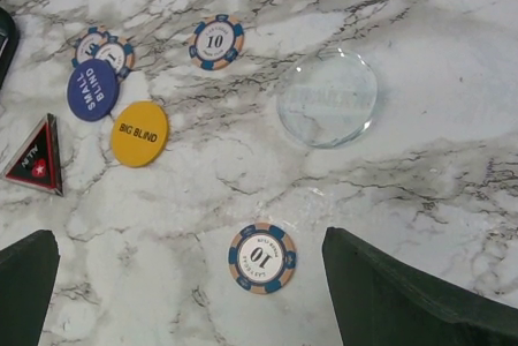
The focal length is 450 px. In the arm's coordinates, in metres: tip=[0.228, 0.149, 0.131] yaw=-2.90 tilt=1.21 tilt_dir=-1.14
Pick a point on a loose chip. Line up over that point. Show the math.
Loose chip: at (261, 258)
Going straight down, the gripper lands at: (296, 270)
Error right in the image ≈ -0.020 m
Error up in the image ≈ 0.007 m
Image right, in the arm's axes = (cos(yaw), sin(yaw)) = (cos(-2.90), sin(-2.90)) = (-0.971, -0.239)
Image up, in the arm's axes = (-sin(yaw), cos(yaw)) = (0.239, -0.971)
Move = error right × image right + error up × image up = -0.020 × (-0.971, -0.239) + 0.007 × (0.239, -0.971) = (0.021, -0.002) m
New position = tip + move = (0.228, 0.149) + (0.021, -0.002) = (0.249, 0.147) m
Distance to move = √(0.021² + (-0.002)²) = 0.021 m
Lined up before moving (within 0.02 m)? 0.021 ≥ 0.02, so no
